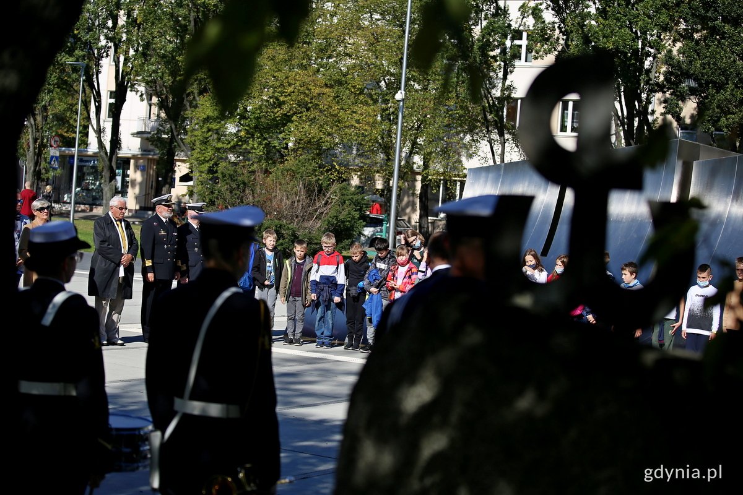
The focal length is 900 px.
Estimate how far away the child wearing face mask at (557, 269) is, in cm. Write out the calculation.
Opposite edges: (564, 254), (551, 281)
True size: about 39.3 cm
Size in the image = sqrt((564 - 551)^2 + (281 - 254)^2) = 30 px
Distance from the camera = focal length * true size / size in the image = 900 * 39.3 / 30 = 1179.0 cm
